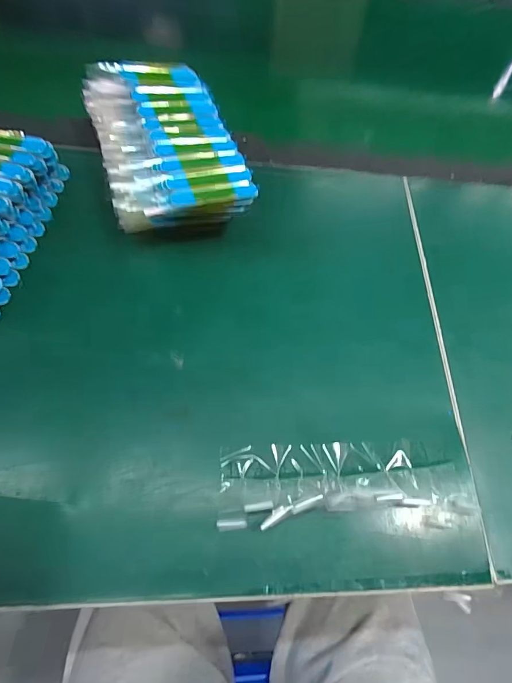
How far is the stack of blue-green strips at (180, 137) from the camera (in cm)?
33.0
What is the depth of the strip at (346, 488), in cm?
25.0
